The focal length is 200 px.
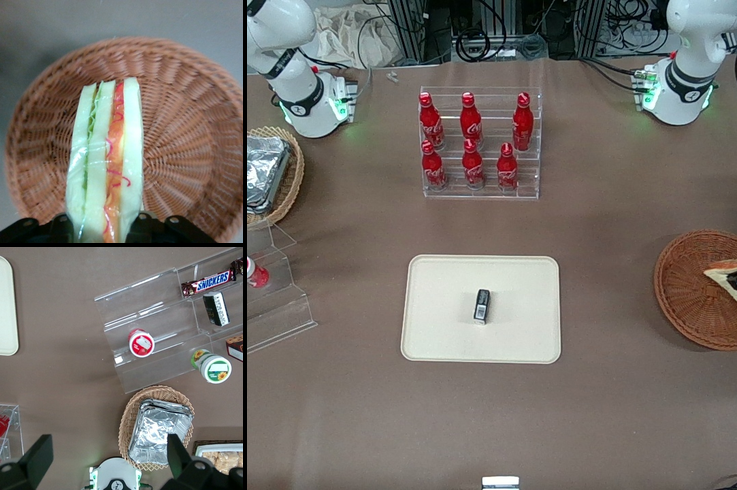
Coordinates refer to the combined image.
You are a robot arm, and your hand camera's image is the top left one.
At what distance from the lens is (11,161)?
0.228m

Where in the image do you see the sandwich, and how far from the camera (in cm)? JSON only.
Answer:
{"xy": [107, 152], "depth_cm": 12.6}

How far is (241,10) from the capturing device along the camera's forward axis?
0.231m

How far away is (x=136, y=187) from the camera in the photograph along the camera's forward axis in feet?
0.384

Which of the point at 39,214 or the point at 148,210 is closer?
the point at 39,214

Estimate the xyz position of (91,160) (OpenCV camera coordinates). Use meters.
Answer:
(-0.018, 0.024, 0.125)

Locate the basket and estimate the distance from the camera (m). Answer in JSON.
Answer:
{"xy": [200, 137], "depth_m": 0.249}

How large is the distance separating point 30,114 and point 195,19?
0.739 ft

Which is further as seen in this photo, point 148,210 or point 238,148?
point 148,210

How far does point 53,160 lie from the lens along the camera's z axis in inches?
10.58

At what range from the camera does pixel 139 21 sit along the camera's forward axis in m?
0.241

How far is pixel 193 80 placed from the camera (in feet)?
0.702

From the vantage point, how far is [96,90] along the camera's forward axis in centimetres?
15.7

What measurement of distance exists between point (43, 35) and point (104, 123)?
17.9 cm

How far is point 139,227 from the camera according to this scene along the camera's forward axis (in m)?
0.099

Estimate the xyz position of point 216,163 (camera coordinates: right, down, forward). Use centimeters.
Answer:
(12.7, 5.6, 25.1)

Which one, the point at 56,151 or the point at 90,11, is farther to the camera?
the point at 56,151

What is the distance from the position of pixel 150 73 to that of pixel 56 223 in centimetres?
18.1

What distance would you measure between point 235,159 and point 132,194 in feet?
0.573
